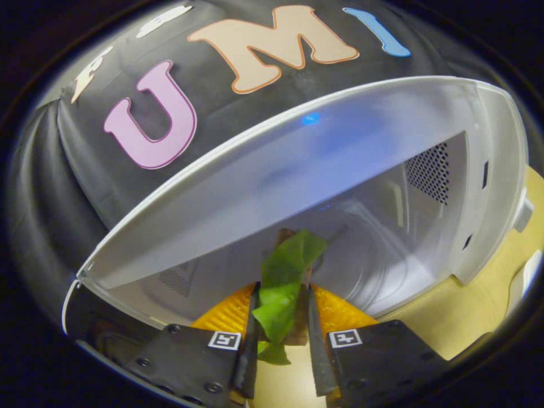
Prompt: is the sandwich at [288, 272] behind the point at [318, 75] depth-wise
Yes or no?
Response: No

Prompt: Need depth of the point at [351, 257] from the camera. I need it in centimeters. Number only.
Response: 20.9

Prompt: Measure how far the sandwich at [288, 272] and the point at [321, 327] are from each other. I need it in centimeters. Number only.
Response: 4.8

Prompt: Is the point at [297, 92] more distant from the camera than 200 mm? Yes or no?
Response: Yes

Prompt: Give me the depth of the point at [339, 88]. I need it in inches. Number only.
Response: 12.7

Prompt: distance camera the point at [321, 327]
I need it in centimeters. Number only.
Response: 7.0

